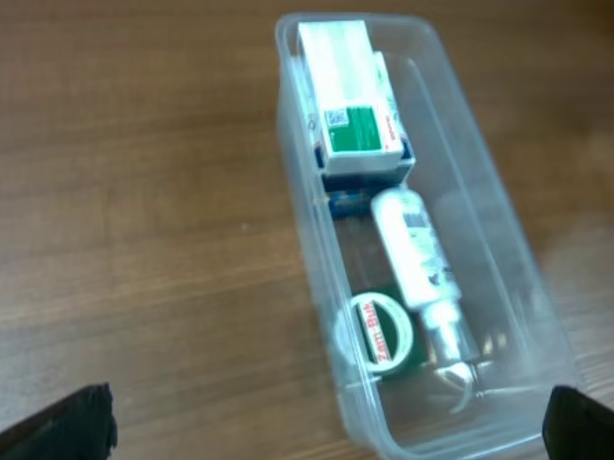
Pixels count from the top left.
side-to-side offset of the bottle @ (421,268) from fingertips 6.5 centimeters right
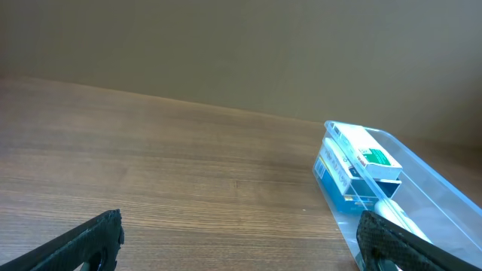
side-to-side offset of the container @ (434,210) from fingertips 26.5 centimeters right
